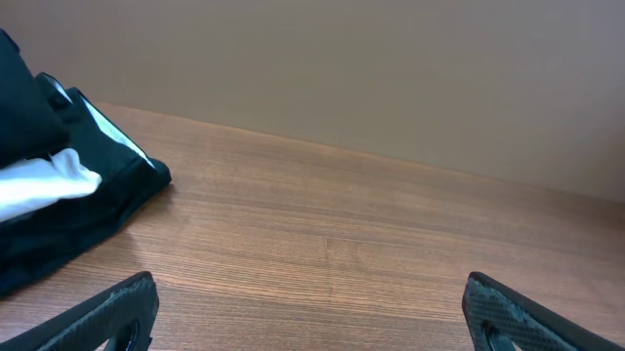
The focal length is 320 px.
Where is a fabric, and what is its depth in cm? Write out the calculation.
Location: (40, 181)
Edges: (37, 158), (51, 203)
Size in the image = √((51 - 37)² + (203 - 158)²) = 47 px
Actual size ≈ 3.7 cm
Distance = focal length · actual size / size in the image = 320 · 3.7 / 47 = 25.2 cm
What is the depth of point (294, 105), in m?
0.580
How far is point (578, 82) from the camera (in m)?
0.584
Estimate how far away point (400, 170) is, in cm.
61.1
